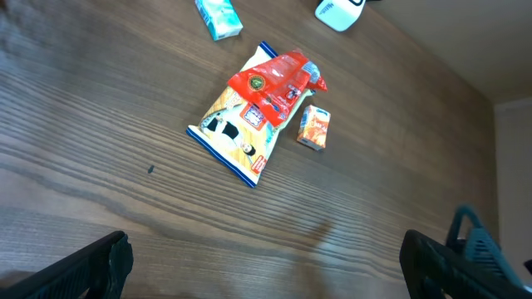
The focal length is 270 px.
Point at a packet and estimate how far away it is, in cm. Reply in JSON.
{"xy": [235, 133], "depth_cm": 41.3}
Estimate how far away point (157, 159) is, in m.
0.39
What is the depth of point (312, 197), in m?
0.51
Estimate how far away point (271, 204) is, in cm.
46.4
